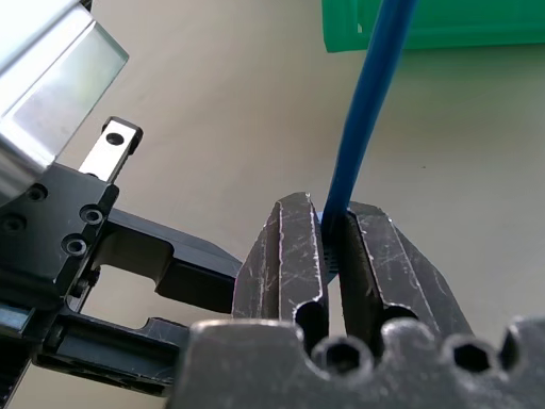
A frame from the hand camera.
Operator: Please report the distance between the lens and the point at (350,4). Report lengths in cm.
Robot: Approximately 16.1 centimeters.
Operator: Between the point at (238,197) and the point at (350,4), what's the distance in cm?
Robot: Approximately 8.8 centimeters.
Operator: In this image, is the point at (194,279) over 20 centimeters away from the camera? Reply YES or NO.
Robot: NO.
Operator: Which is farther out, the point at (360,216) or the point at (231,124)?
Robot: The point at (231,124).
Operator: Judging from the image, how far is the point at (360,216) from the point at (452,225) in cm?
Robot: Approximately 7.5 centimeters.
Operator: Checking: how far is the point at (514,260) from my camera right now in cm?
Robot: Approximately 13.1 centimeters.
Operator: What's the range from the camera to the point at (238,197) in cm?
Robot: Approximately 17.9 centimeters.
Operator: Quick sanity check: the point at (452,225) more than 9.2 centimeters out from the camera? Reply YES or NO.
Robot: YES.
